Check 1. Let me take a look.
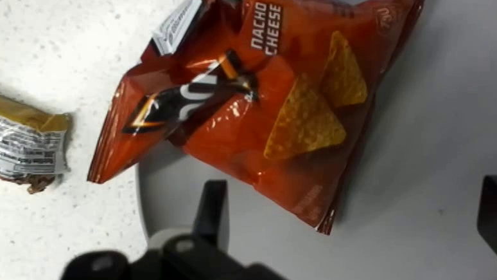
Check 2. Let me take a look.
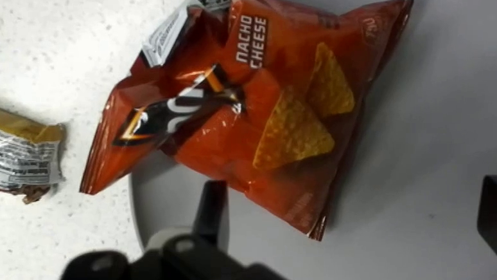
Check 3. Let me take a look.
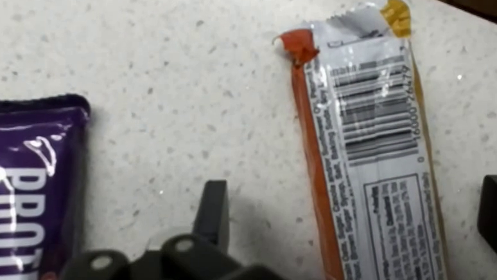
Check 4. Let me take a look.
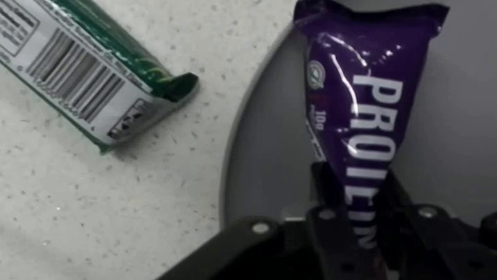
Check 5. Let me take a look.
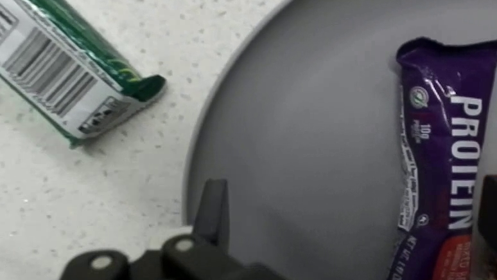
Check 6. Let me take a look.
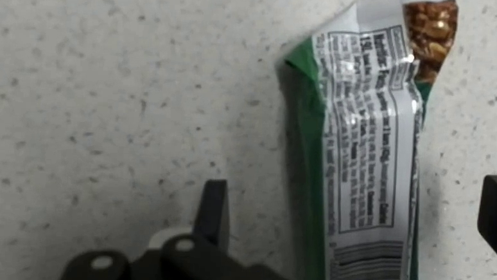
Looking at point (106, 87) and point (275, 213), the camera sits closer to point (106, 87).
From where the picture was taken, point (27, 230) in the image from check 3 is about sixteen centimetres away.
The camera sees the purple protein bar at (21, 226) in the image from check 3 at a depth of sixteen centimetres.
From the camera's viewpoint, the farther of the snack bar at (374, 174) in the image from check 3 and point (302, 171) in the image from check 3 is point (302, 171) in the image from check 3.
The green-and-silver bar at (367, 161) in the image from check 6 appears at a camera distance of fifteen centimetres.
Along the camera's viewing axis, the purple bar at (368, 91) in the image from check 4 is fourteen centimetres out.
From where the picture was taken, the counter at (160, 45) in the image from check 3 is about eighteen centimetres away.
